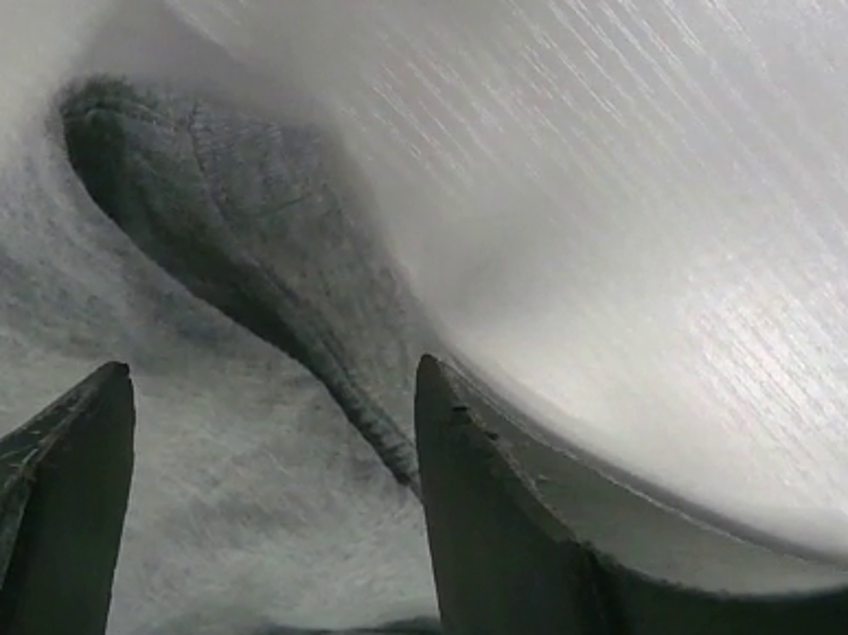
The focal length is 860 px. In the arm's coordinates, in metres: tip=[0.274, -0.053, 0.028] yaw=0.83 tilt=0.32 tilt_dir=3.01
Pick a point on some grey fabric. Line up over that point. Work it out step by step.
Grey fabric: at (174, 235)
Where the gripper would land: (290, 337)
Gap right in the image: about -0.020 m
Gap up in the image: about 0.019 m
Image right, in the arm's axes = (cos(yaw), sin(yaw)) = (cos(0.83), sin(0.83)) = (0.675, 0.738)
Image up, in the arm's axes = (-sin(yaw), cos(yaw)) = (-0.738, 0.675)
Move = gap right * image right + gap up * image up = -0.020 * (0.675, 0.738) + 0.019 * (-0.738, 0.675) = (-0.028, -0.002) m
Target = tip + move = (0.274, -0.053) + (-0.028, -0.002) = (0.246, -0.055) m
Distance to move = sqrt((-0.028)^2 + (-0.002)^2) = 0.028 m
Lined up before moving (within 0.02 m)? 0.028 >= 0.02, so no
